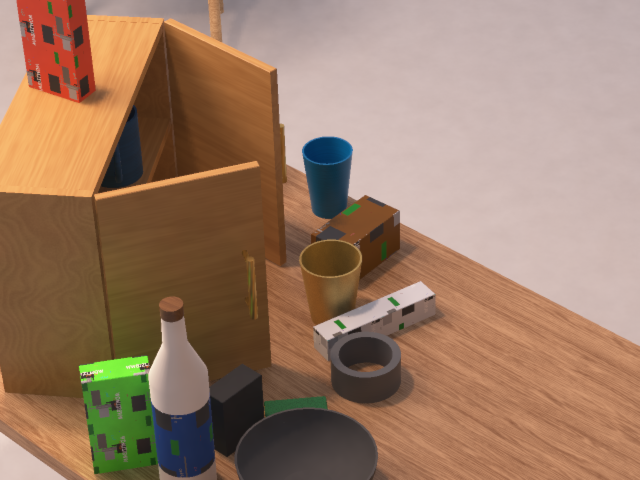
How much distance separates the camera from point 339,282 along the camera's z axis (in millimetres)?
2638

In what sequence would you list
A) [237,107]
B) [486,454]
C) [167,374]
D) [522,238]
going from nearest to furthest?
[167,374]
[486,454]
[237,107]
[522,238]

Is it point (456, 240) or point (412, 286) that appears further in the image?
point (456, 240)

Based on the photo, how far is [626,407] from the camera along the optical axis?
255.1 cm

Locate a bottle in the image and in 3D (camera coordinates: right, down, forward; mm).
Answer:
[181,402], at (-175, 206, 2329)

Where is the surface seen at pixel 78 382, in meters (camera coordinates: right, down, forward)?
(-0.339, 0.200, 2.582)

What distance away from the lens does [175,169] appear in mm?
2892

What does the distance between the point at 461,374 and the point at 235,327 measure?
1.080ft

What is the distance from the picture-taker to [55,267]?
96.89 inches

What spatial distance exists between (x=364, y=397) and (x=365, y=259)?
0.291 meters

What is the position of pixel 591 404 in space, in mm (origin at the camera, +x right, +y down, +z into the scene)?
(377, 229, 2558)

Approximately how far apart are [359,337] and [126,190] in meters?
0.430

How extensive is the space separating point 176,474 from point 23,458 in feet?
4.046

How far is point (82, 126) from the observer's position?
2.517m

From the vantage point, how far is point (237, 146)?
275.6cm

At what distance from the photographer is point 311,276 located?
8.664 feet

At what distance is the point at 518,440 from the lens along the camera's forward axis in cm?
250.4

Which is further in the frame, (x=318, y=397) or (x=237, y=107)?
(x=237, y=107)
